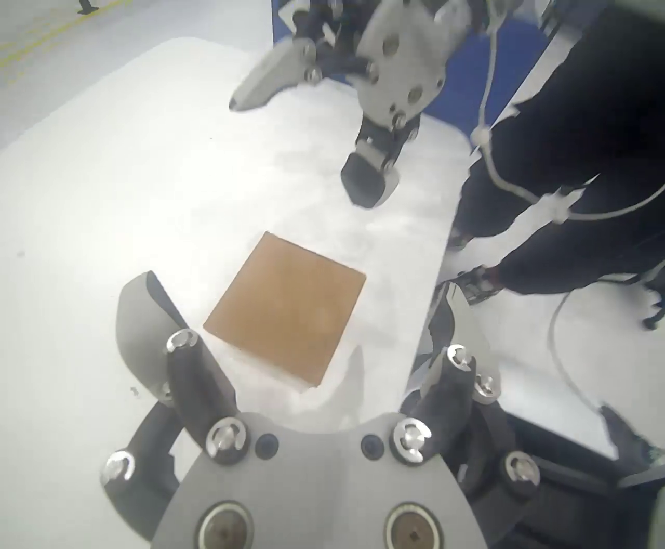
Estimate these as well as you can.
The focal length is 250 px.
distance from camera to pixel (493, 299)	1.024 m.
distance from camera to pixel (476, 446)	0.067 m.
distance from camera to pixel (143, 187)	0.292 m.
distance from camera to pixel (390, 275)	0.273 m.
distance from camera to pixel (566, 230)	0.525 m.
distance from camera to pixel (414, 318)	0.256 m.
